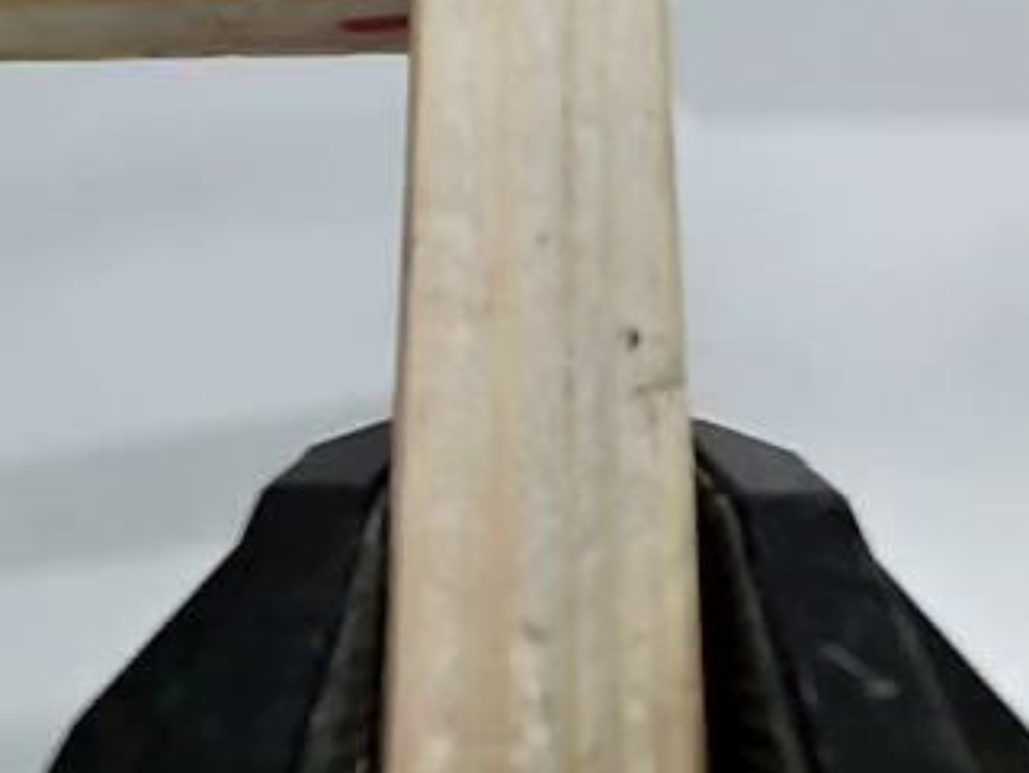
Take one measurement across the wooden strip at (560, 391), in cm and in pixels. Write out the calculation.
Actual size ~ 2.2 cm
Edges: (399, 391), (684, 391)
Size in the image = 684 - 399 = 285 px
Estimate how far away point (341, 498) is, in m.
0.08
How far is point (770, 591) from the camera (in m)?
0.07
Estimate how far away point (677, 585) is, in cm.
6.9
